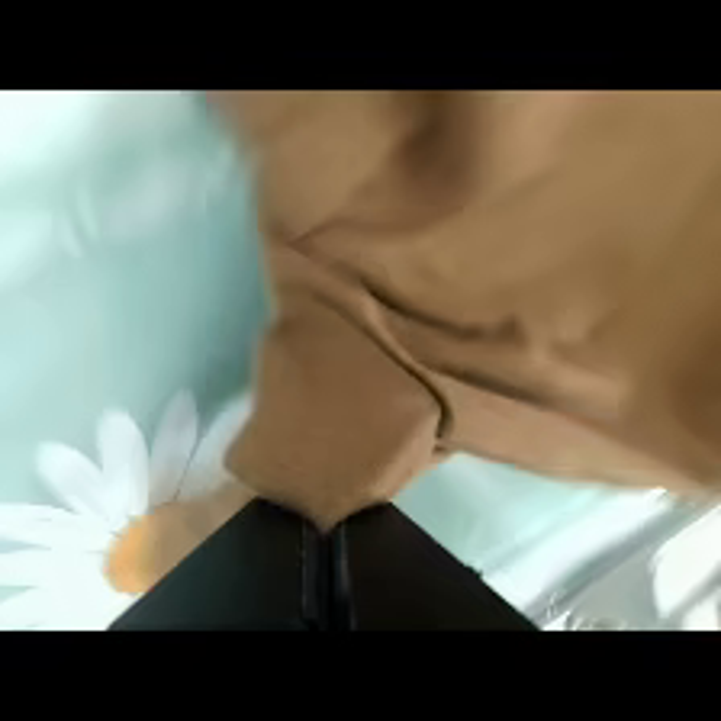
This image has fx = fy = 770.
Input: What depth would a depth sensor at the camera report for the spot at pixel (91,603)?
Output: 0.26 m
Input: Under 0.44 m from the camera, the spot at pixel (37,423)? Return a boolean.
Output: True
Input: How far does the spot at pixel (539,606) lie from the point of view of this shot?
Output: 0.45 m
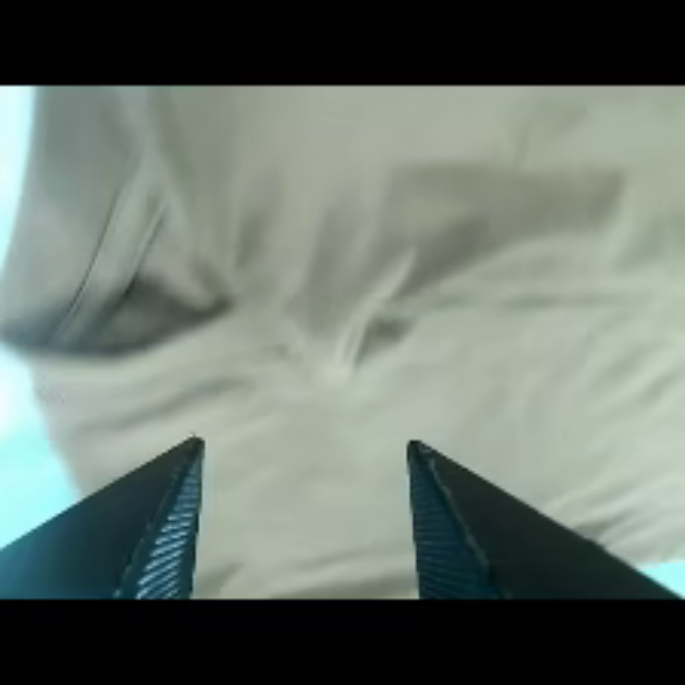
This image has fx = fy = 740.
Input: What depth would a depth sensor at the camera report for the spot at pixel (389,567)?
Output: 0.35 m
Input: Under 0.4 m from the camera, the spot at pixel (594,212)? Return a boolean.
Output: True
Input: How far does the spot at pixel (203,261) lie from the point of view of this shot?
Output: 0.20 m
